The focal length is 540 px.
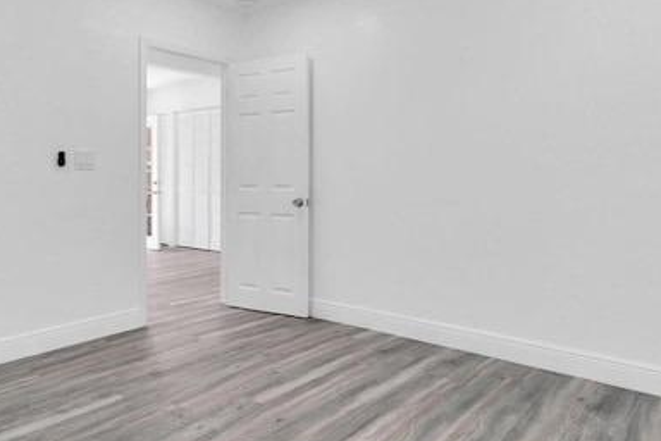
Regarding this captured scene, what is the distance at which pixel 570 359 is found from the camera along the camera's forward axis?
10.7ft

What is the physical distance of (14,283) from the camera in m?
3.45

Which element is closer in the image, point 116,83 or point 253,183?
point 116,83

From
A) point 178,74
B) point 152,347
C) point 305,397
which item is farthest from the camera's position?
point 178,74

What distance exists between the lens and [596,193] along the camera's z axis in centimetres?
313

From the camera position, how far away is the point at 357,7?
13.3ft

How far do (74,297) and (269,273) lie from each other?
152 cm

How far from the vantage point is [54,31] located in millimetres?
3487

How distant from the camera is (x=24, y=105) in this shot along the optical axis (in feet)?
11.1

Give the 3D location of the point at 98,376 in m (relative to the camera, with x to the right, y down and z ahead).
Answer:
(-1.34, 0.89, 3.20)

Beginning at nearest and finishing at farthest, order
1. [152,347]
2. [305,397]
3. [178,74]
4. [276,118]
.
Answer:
[305,397] < [152,347] < [276,118] < [178,74]

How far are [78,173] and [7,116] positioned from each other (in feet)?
1.90

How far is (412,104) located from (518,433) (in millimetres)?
2213

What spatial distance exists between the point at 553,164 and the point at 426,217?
94 cm

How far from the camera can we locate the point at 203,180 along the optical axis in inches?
328

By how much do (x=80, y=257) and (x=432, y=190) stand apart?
250cm

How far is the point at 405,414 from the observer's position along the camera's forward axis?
2758mm

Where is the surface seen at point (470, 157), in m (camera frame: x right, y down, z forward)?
(0.94, -0.43, 3.59)

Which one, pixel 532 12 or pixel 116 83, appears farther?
pixel 116 83

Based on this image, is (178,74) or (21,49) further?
(178,74)

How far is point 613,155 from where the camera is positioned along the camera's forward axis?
9.99ft

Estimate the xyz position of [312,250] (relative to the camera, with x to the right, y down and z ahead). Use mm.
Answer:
(-153, 237, 4524)

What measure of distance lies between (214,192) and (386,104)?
15.6 ft
